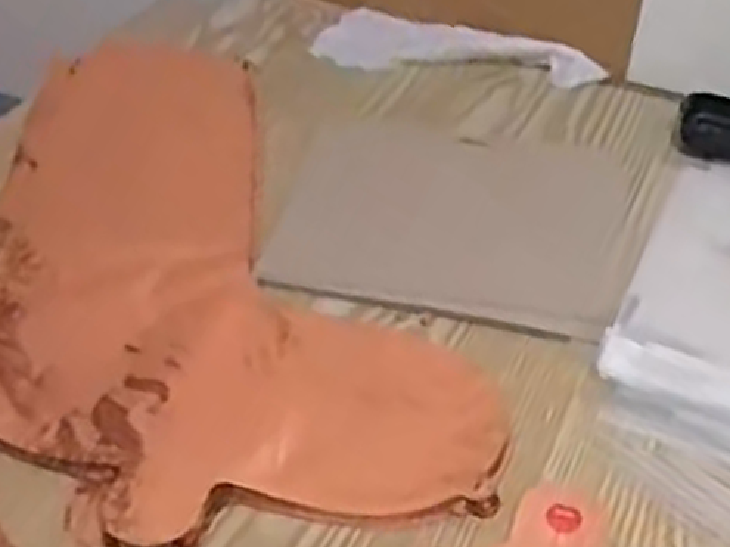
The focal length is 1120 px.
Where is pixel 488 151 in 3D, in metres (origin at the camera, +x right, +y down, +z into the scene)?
(0.081, -0.080, 0.727)

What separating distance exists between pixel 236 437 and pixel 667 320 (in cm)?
22.8

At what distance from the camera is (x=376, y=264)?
2.094 ft

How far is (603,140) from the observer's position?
739 mm

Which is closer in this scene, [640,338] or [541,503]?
[541,503]

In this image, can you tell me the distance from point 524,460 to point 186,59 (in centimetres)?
41.7

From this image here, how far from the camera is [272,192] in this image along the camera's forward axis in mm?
665

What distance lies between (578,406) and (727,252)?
155 millimetres

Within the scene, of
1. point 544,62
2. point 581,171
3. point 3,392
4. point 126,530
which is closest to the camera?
point 126,530

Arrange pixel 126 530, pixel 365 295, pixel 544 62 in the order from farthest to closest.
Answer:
pixel 544 62
pixel 365 295
pixel 126 530

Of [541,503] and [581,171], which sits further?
[581,171]

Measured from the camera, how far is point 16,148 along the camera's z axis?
708 mm

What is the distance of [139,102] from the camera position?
0.74 m

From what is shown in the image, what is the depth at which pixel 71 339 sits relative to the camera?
0.56 m

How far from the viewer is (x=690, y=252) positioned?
0.62 metres

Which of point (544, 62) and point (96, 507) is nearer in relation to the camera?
point (96, 507)

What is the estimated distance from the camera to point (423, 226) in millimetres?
661

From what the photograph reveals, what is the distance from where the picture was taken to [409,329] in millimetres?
582

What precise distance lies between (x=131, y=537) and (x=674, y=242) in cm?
33.9

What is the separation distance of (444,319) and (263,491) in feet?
0.47

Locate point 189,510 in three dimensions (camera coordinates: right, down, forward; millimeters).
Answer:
(-74, 100, 482)

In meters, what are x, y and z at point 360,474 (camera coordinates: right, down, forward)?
(-0.002, 0.090, 0.505)

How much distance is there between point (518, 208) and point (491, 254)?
46 millimetres
